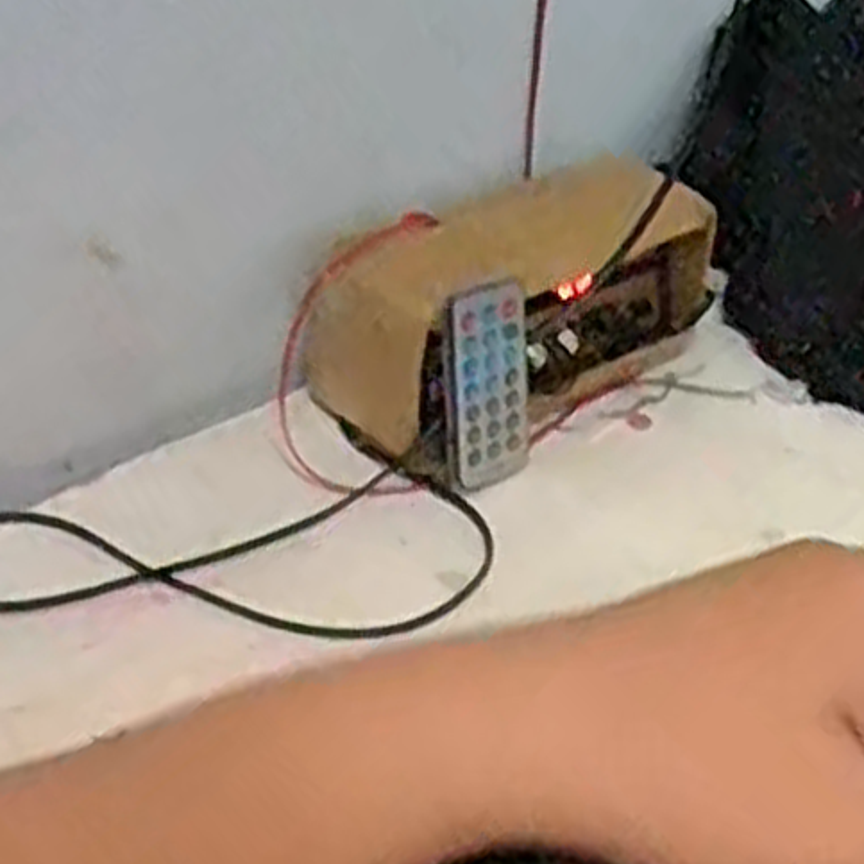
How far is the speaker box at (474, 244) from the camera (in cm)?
63.1
